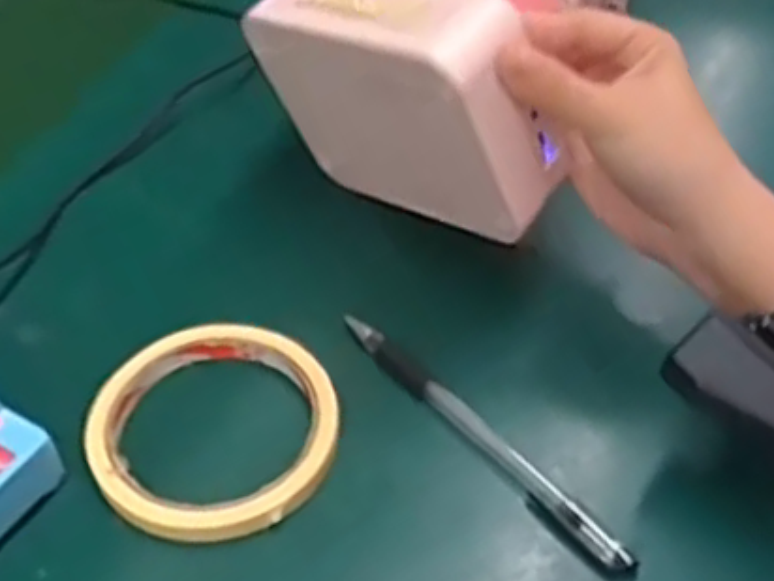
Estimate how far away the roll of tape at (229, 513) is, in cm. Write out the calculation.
Edge pixels: (83, 430), (341, 430)
Actual size ~ 9.9 cm
Size in the image = 341 - 83 = 258 px
Focal length ~ 1050 px
Depth = focal length * actual size / size in the image = 1050 * 9.9 / 258 = 40.3 cm
